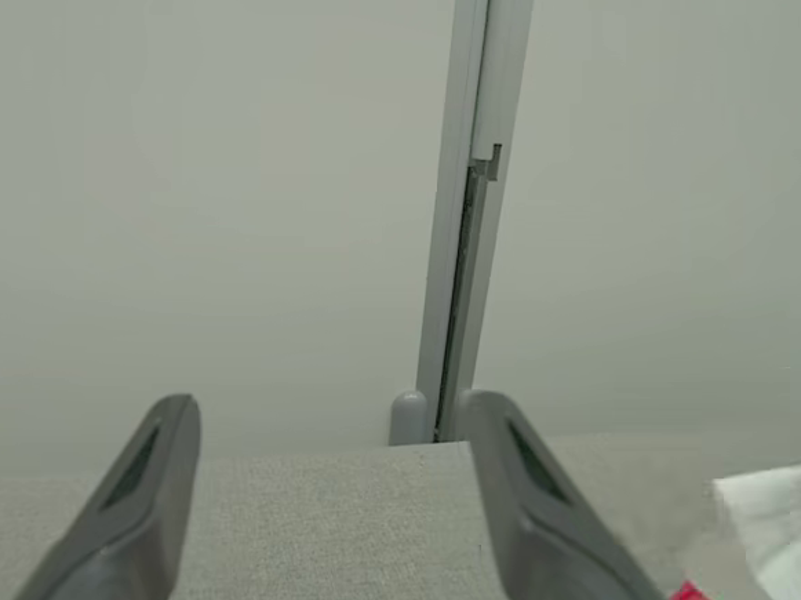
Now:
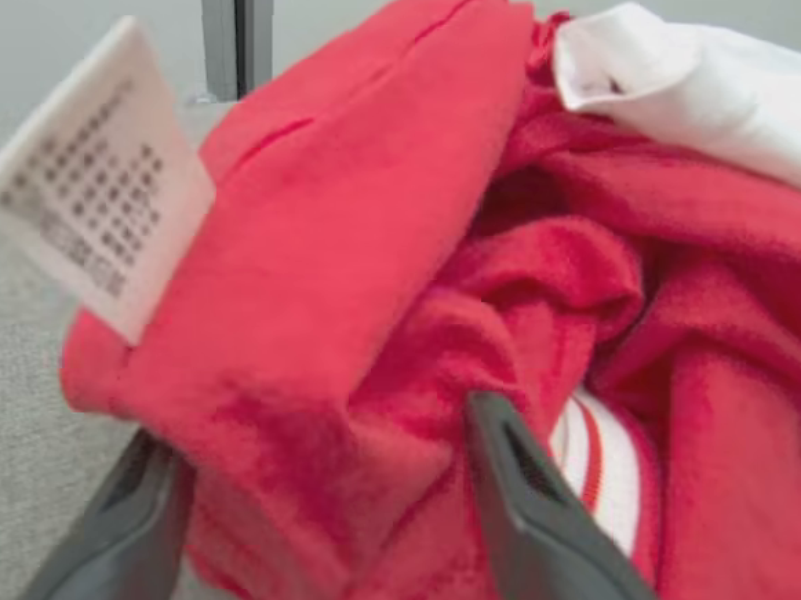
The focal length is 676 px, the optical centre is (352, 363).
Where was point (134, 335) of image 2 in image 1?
out of view
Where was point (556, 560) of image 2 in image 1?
on the gripper
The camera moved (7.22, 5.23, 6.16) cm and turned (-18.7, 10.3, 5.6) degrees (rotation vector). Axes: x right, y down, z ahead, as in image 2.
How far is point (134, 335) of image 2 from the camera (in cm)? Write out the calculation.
Match in image 1: out of view, so can't triangulate
Depth ≈ 9.1 cm
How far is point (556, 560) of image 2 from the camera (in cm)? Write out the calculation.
Match in image 1: it moves with the camera, so can't triangulate
Depth ≈ 7.4 cm
